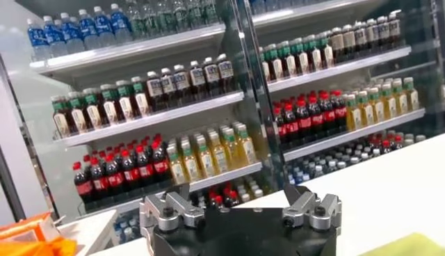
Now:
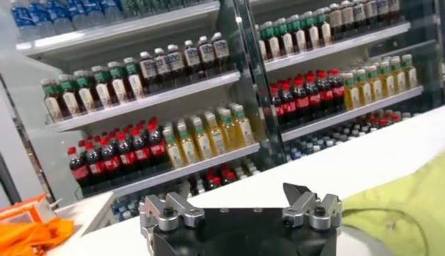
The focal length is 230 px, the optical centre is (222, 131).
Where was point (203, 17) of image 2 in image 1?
[209, 39]
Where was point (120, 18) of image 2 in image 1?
[130, 39]
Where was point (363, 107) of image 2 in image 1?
[366, 128]
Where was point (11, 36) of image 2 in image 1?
[25, 55]
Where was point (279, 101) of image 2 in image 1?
[281, 121]
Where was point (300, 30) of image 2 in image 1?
[302, 52]
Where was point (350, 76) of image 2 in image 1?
[352, 98]
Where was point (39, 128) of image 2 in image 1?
[46, 143]
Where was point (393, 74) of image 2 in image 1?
[395, 96]
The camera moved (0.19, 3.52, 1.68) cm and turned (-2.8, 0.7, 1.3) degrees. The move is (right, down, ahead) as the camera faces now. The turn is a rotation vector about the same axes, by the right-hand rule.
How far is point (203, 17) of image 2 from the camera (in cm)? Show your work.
Same point in image 1: (209, 39)
Lens distortion: small
With the camera's turn undone = (209, 39) rotated by (2.8, -0.7, -1.3) degrees = (204, 26)
Shift in y = 26 - 17 = 9 px, too small to triangulate
Estimated depth: about 111.9 cm
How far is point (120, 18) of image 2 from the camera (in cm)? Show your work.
Same point in image 1: (130, 39)
Lens distortion: small
With the camera's turn undone = (130, 39) rotated by (2.8, -0.7, -1.3) degrees = (122, 27)
Shift in y = 27 - 18 = 9 px, too small to triangulate
Estimated depth: about 103.2 cm
